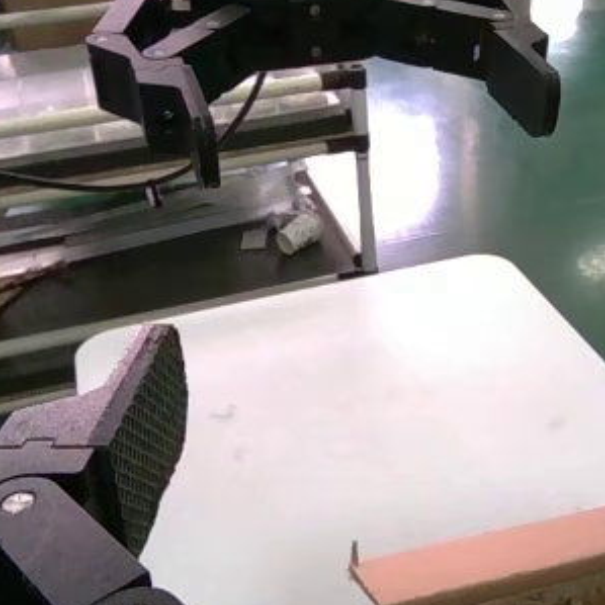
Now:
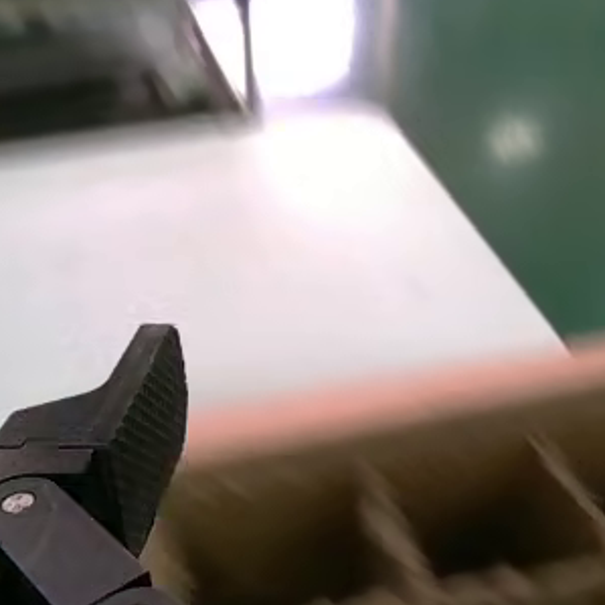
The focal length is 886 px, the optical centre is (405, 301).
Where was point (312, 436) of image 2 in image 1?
[544, 573]
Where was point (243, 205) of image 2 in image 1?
[388, 350]
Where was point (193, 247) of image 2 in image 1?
[347, 393]
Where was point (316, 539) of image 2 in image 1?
out of view
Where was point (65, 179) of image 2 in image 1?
[224, 334]
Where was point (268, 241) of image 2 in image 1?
[415, 384]
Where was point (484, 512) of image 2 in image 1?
out of view
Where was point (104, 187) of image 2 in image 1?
[259, 339]
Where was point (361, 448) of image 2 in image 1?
[587, 583]
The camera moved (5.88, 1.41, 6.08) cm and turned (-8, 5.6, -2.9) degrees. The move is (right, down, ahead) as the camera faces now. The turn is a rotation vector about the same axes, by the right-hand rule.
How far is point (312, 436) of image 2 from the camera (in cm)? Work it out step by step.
Match in image 1: (544, 573)
Lens distortion: small
Without the rotation = (544, 573) rotated by (8, -5.6, 2.9) degrees = (443, 445)
Shift in x = 443 − 312 = 131 px
Pixels from centre = 443 − 405 = 38 px
Depth = (focal length × move right − pixels from centre × move ahead) ÷ shift = (886 × 5.88 − 38 × 6.08) ÷ 131 = (5209.68 − 231.04) ÷ 131 = 4978.64 ÷ 131 = 38.0 cm
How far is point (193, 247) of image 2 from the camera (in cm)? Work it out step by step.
Match in image 1: (347, 393)
Lens distortion: small
Without the rotation = (347, 393) rotated by (8, -5.6, 2.9) degrees = (258, 264)
Shift in x = 258 − 193 = 65 px
Pixels from centre = 258 − 405 = -147 px
Depth = (focal length × move right − pixels from centre × move ahead) ÷ shift = (886 × 5.88 − (-147) × 6.08) ÷ 65 = (5209.68 − (-893.76)) ÷ 65 = 6103.44 ÷ 65 = 93.9 cm
